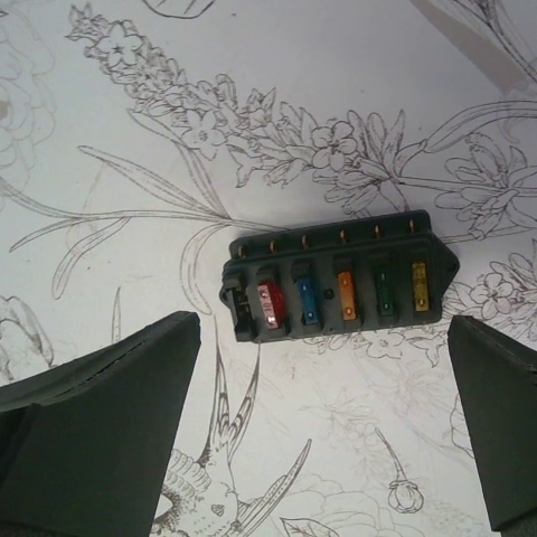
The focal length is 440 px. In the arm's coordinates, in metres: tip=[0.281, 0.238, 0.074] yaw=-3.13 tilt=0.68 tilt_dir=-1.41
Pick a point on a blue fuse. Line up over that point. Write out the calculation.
Blue fuse: at (305, 285)
Going straight down, the gripper lands at: (328, 294)
Gap right in the image ≈ -0.008 m
Gap up in the image ≈ 0.006 m
Image right, in the arm's axes = (cos(yaw), sin(yaw)) = (cos(-3.13), sin(-3.13)) = (-1.000, -0.012)
Image up, in the arm's axes = (-sin(yaw), cos(yaw)) = (0.012, -1.000)
Move = gap right × image right + gap up × image up = -0.008 × (-1.000, -0.012) + 0.006 × (0.012, -1.000) = (0.008, -0.006) m
New position = tip + move = (0.281, 0.238) + (0.008, -0.006) = (0.289, 0.232) m
Length of the move = √(0.008² + (-0.006)²) = 0.010 m
Lined up before moving (within 0.02 m)? 0.010 < 0.02, so yes
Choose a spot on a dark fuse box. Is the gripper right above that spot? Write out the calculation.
Dark fuse box: at (375, 273)
Going straight down, the gripper lands at: (328, 294)
Gap right in the image ≈ 0.020 m
Gap up in the image ≈ 0.011 m
Image right, in the arm's axes = (cos(yaw), sin(yaw)) = (cos(-3.13), sin(-3.13)) = (-1.000, -0.012)
Image up, in the arm's axes = (-sin(yaw), cos(yaw)) = (0.012, -1.000)
Move = gap right × image right + gap up × image up = 0.020 × (-1.000, -0.012) + 0.011 × (0.012, -1.000) = (-0.020, -0.011) m
New position = tip + move = (0.281, 0.238) + (-0.020, -0.011) = (0.261, 0.227) m
Length of the move = √((-0.020)² + (-0.011)²) = 0.023 m
Lined up (within 0.02 m)? 0.023 ≥ 0.02, so no
